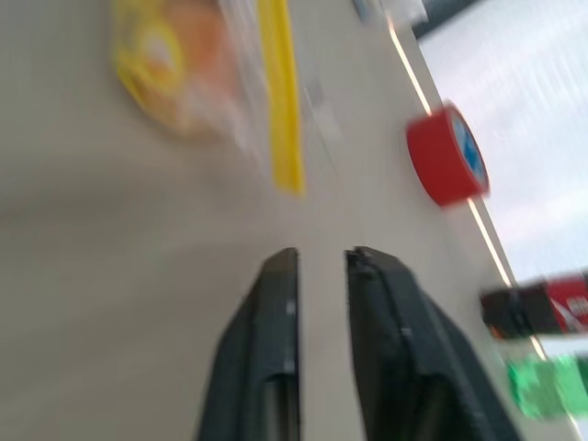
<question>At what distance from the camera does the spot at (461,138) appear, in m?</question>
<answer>The spot at (461,138) appears at a camera distance of 0.379 metres.</answer>
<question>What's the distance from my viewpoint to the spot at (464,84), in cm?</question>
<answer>The spot at (464,84) appears at a camera distance of 69.4 centimetres.</answer>
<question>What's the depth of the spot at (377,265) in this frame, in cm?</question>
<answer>The camera sees the spot at (377,265) at a depth of 7.6 centimetres.</answer>
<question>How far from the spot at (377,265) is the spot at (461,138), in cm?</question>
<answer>distance from the spot at (461,138) to the spot at (377,265) is roughly 35.8 centimetres</answer>
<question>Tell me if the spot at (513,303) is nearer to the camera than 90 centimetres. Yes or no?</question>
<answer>Yes.</answer>
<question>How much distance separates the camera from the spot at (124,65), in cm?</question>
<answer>The spot at (124,65) is at a depth of 13.1 centimetres.</answer>
